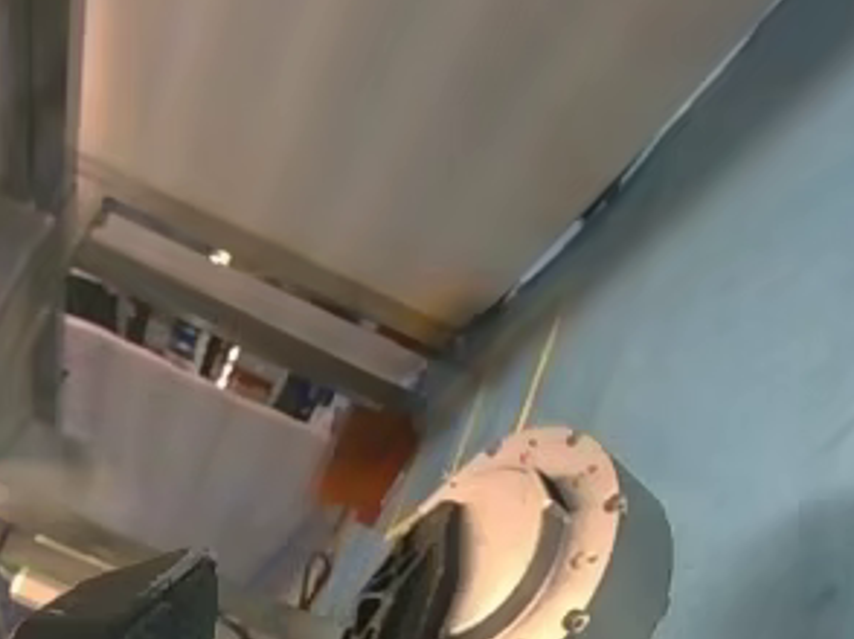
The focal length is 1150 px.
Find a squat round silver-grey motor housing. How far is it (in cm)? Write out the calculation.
Position in the image: (564, 541)
Endpoints: (457, 584), (666, 600)
Apparent size = sqrt((666 - 457)^2 + (600 - 584)^2) = 210 px
Actual size ≈ 5.1 cm
Depth = focal length * actual size / apparent size = 1150 * 5.1 / 210 = 27.9 cm
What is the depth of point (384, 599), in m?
0.294
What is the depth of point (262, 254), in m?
1.004
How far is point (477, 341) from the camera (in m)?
1.009
